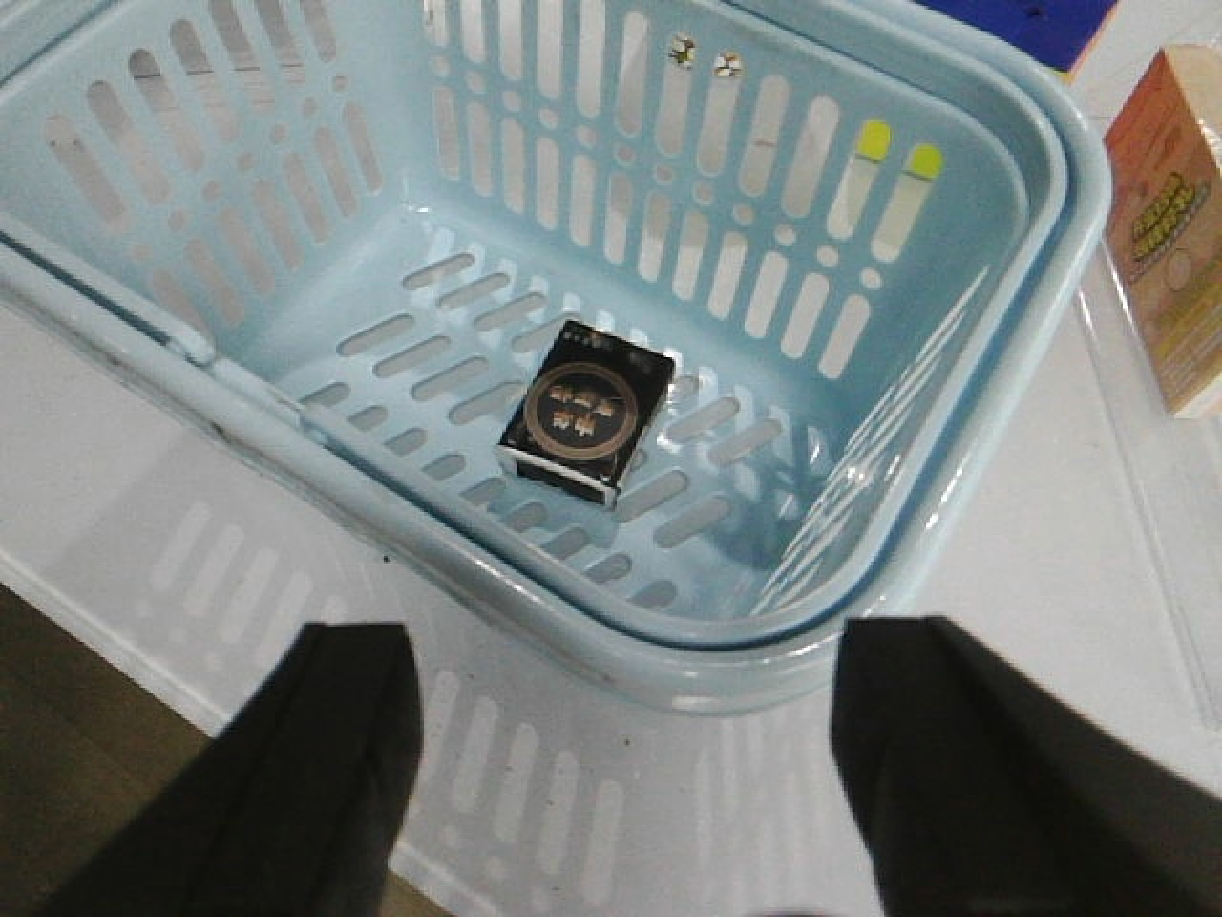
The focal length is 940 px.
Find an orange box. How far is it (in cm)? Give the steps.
Location: (1165, 142)
Edge pixels: (1163, 48), (1163, 394)
Size in pixels = 394 - 48 = 346 px
Real size: about 16.2 cm
Distance = focal length * real size / size in pixels = 940 * 16.2 / 346 = 44.0 cm
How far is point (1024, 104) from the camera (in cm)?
28.1
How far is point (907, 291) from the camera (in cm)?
35.2
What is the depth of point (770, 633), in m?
0.199
